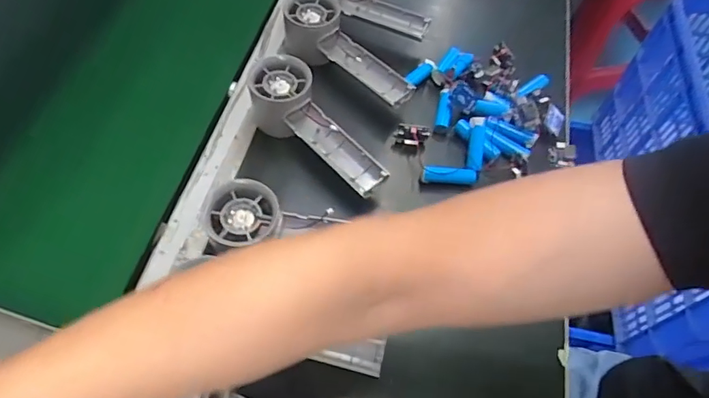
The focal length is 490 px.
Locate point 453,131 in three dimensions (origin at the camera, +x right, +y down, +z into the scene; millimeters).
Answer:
(97, -66, 475)

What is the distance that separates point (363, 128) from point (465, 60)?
131 mm

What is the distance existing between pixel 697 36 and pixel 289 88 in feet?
2.587

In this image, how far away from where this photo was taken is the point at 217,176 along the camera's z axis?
0.437 metres

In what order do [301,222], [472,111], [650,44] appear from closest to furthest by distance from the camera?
[301,222] → [472,111] → [650,44]

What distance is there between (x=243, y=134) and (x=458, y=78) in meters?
0.227

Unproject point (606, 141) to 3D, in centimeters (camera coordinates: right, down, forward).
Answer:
(49.4, -11.3, 95.2)

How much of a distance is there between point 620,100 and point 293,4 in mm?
734

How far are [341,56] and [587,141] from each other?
0.698 m

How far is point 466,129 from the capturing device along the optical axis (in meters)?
0.467

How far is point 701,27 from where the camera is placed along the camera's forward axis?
83.3 centimetres

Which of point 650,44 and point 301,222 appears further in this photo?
point 650,44

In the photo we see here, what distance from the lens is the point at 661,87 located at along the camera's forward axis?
0.828m

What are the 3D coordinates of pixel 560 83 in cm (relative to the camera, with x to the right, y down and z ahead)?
(21.2, -11.9, 49.9)

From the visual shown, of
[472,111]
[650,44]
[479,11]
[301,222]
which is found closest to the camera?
[301,222]

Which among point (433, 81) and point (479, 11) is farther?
point (479, 11)

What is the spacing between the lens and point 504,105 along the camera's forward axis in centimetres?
47.9

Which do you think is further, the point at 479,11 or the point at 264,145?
the point at 479,11

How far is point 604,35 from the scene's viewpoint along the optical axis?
1.228m

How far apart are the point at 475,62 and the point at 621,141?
539 mm

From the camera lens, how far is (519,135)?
1.536 feet

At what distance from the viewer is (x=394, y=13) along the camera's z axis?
52.1cm

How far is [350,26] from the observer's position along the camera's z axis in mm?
534
